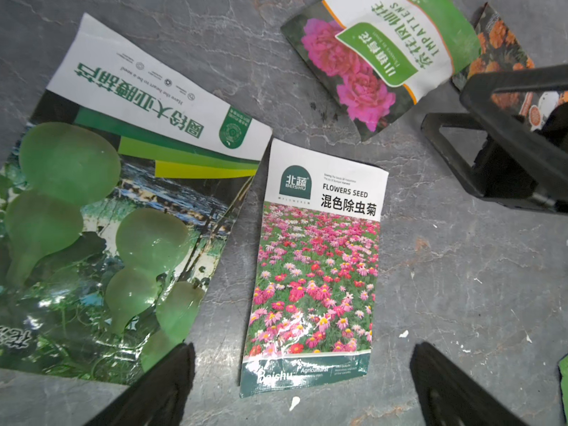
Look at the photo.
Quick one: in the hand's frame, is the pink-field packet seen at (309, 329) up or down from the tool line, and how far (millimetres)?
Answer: 72 mm down.
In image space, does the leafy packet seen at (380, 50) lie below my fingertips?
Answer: No.
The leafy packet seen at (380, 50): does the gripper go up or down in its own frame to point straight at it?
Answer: Up.
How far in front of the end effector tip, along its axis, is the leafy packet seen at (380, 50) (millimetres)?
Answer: 156 mm.
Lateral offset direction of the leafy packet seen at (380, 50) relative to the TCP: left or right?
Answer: Right.
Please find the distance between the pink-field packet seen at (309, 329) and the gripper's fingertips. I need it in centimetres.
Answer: 9.9 cm.
